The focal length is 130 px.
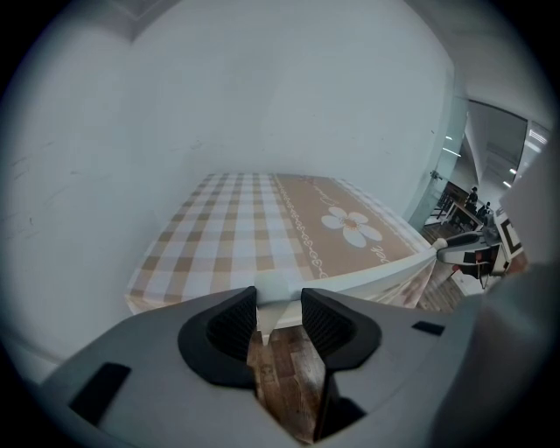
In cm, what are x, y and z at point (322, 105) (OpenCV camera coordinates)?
(22.1, -61.7, 54.2)

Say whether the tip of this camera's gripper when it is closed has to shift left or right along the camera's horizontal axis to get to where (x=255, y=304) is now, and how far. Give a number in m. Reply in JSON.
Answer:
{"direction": "left", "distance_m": 0.028}

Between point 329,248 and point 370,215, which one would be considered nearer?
point 329,248

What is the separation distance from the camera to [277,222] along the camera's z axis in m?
0.317

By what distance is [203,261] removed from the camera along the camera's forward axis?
0.672 ft

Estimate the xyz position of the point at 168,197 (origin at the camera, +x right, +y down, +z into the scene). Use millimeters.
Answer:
(-657, -151, 636)

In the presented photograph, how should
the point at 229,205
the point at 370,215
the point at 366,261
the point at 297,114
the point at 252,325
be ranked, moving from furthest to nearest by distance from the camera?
1. the point at 297,114
2. the point at 370,215
3. the point at 229,205
4. the point at 366,261
5. the point at 252,325

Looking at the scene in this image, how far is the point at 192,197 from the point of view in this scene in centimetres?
37.8

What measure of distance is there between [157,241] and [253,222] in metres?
0.216

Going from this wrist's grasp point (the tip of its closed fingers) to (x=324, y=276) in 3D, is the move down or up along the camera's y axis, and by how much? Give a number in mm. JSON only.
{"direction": "down", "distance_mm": 37}

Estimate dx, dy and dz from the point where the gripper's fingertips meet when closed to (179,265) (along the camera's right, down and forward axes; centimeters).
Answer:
(-17.9, 1.9, 7.8)

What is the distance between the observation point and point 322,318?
7.2cm

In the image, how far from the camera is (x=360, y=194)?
0.557 m

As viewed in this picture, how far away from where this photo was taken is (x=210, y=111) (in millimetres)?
468

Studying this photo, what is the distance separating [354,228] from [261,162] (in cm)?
56.4

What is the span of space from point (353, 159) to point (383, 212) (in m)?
0.490

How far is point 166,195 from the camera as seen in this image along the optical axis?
24.75 inches

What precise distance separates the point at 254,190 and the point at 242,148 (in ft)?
1.044

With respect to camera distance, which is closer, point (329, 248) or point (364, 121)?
point (329, 248)

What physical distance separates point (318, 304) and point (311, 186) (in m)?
0.521

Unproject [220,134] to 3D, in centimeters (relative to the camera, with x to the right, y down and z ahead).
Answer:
(-29.3, -43.1, 54.1)

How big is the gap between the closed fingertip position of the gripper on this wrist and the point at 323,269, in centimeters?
13.4

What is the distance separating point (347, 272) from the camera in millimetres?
219

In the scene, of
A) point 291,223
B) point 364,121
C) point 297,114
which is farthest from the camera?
point 364,121

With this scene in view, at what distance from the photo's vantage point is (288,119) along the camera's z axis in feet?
1.851

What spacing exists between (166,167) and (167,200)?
0.199 metres

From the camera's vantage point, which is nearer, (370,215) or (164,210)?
(370,215)
